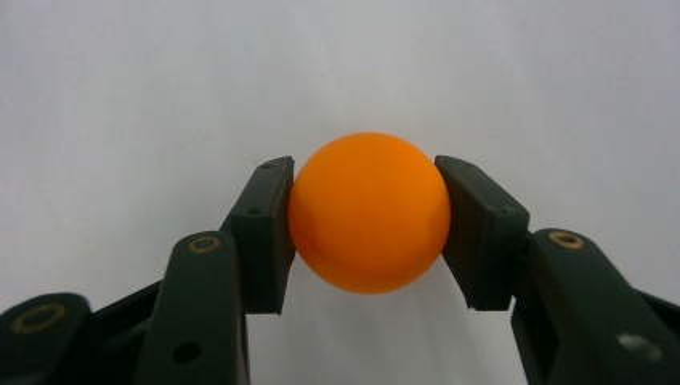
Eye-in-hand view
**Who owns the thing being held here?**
The photo can't tell me that.

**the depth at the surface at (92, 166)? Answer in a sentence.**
The camera's distance to the surface at (92, 166) comes out to 5.6 in.

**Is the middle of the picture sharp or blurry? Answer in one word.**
Sharp

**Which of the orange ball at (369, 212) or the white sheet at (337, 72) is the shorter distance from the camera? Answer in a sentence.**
Of the two, the orange ball at (369, 212) and the white sheet at (337, 72), the one nearest the camera is the orange ball.

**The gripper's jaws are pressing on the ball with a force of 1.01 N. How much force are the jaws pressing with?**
1.01 N

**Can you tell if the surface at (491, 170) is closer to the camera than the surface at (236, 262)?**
no

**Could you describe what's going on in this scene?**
A smooth orange ball is held between the two dark jaws of a gripper. Behind it is a plain, pale whitish-grey surface with nothing else on it.

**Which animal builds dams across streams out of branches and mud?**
The beaver

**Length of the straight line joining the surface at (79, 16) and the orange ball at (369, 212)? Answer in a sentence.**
The orange ball at (369, 212) lies at a distance from the surface at (79, 16) of about 6.1 in.

